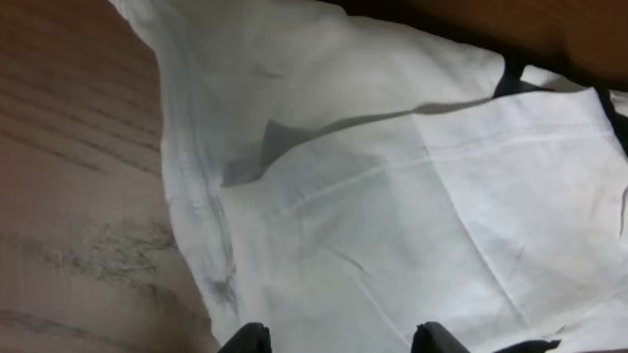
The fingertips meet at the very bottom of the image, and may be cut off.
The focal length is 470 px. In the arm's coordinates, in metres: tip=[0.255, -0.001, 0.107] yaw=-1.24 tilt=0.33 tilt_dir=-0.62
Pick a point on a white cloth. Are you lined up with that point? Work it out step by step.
White cloth: pixel (392, 202)
Going straight down, the gripper lands at: (277, 208)
Offset right in the image: about 0.048 m
Offset up in the image: about -0.002 m
Image right, in the arm's axes = (cos(yaw), sin(yaw)) = (cos(-1.24), sin(-1.24)) = (0.325, -0.946)
Image up, in the arm's axes = (-sin(yaw), cos(yaw)) = (0.946, 0.325)
Move = offset right * image right + offset up * image up = 0.048 * (0.325, -0.946) + (-0.002) * (0.946, 0.325) = (0.014, -0.046) m
Target = tip + move = (0.255, -0.001) + (0.014, -0.046) = (0.269, -0.047) m
Distance to move = sqrt(0.014^2 + (-0.046)^2) = 0.048 m
Lined up (within 0.02 m)? 0.048 >= 0.02, so no
